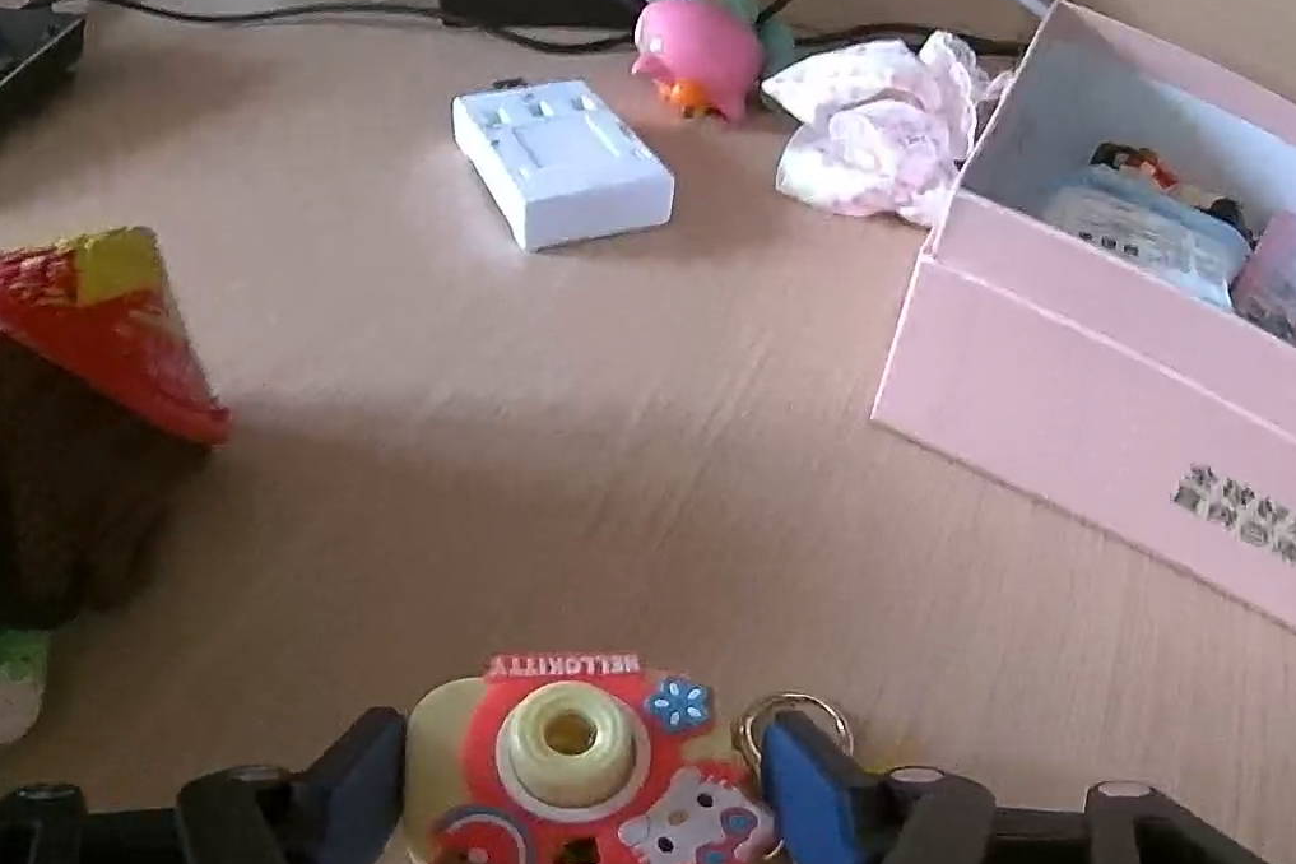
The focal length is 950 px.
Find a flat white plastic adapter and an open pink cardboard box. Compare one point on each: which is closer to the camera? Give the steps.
Flat white plastic adapter: at (561, 167), depth ≈ 26.9 cm
Open pink cardboard box: at (1141, 460), depth ≈ 18.6 cm
Compare the depths: 18.6 < 26.9
Closer to the camera: open pink cardboard box
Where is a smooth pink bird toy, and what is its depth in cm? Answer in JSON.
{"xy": [696, 46], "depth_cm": 30.9}
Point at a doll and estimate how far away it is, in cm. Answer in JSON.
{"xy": [19, 436], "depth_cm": 15.0}
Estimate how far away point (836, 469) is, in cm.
21.8
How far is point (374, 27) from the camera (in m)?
0.383
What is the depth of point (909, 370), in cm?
21.0
